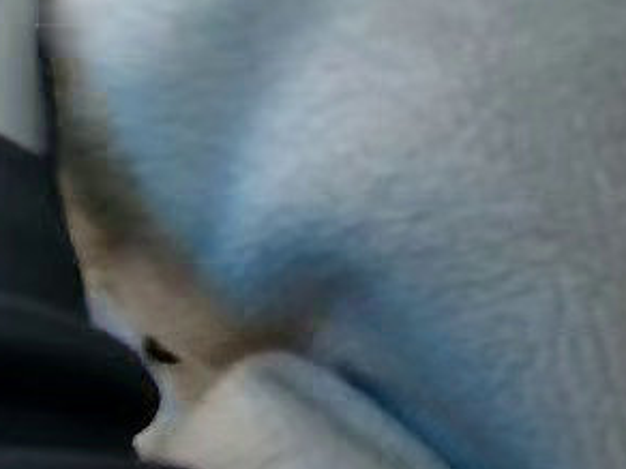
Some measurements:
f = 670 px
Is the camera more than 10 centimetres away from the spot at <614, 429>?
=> no
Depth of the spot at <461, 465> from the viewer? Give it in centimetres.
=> approx. 7.2 centimetres
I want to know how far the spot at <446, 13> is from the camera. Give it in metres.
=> approx. 0.075 metres
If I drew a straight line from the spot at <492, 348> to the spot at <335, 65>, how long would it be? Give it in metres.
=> approx. 0.035 metres
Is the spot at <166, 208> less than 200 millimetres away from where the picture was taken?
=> yes
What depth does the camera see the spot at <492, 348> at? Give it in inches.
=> approx. 2.7 inches
